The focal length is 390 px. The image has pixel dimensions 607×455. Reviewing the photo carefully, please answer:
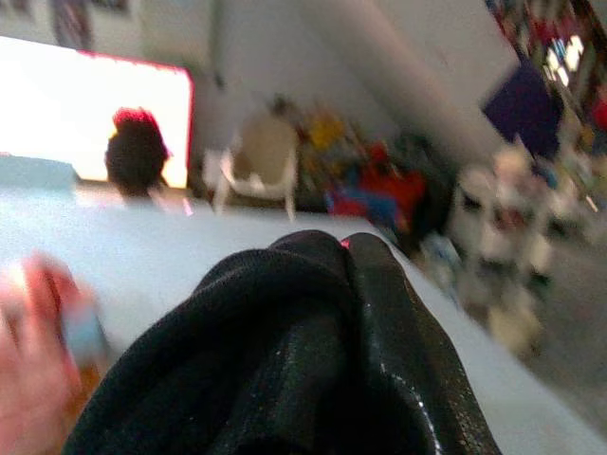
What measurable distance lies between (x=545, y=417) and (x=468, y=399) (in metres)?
0.377

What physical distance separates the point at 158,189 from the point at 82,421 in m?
0.998

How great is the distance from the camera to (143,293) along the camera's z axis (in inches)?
16.63

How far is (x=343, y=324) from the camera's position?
0.062 metres

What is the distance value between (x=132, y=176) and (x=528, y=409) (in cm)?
91.6

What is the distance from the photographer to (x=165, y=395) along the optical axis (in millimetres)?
57

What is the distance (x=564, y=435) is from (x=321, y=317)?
385 mm

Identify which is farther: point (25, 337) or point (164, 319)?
point (25, 337)

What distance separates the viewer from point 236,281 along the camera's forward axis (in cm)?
6.0

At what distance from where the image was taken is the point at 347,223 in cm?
88.1

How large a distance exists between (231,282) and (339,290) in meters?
0.018

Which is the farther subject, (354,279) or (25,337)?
(25,337)

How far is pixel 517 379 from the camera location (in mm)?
393

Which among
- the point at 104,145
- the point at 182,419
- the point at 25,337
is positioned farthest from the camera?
the point at 104,145

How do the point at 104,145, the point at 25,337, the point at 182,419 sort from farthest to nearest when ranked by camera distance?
1. the point at 104,145
2. the point at 25,337
3. the point at 182,419

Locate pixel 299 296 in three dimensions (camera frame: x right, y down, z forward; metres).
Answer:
(-0.001, 0.012, 0.061)

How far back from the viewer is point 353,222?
0.893 m

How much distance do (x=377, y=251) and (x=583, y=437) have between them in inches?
15.07

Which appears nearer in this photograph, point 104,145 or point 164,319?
point 164,319

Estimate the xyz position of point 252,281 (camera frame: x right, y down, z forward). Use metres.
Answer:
(-0.008, 0.009, 0.060)

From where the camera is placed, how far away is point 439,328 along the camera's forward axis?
0.064m

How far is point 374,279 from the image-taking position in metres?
0.069

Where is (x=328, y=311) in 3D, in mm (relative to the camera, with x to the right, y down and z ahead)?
(4, 14, 61)
